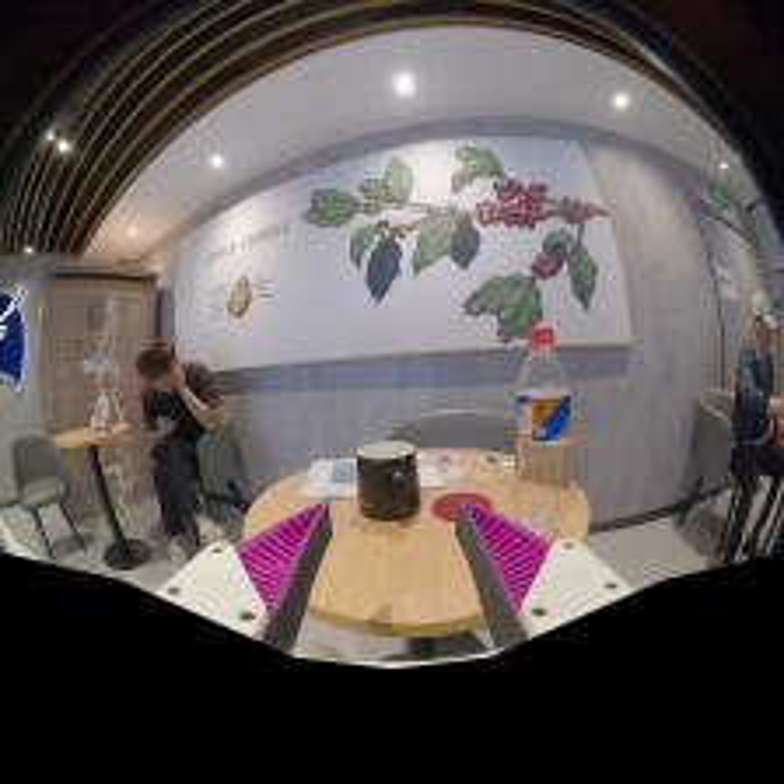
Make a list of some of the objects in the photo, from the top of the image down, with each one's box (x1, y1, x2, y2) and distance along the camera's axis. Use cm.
- coffee plant wall picture: [301, 147, 609, 343]; 140.7 cm
- plastic bottle: [514, 329, 570, 539]; 29.8 cm
- gray chair: [388, 410, 514, 455]; 135.0 cm
- gray chair: [196, 410, 248, 511]; 158.0 cm
- black mug: [357, 441, 420, 522]; 40.4 cm
- small round wooden table: [242, 448, 592, 658]; 27.5 cm
- white paper: [301, 455, 444, 500]; 55.3 cm
- red round coaster: [430, 494, 494, 522]; 43.3 cm

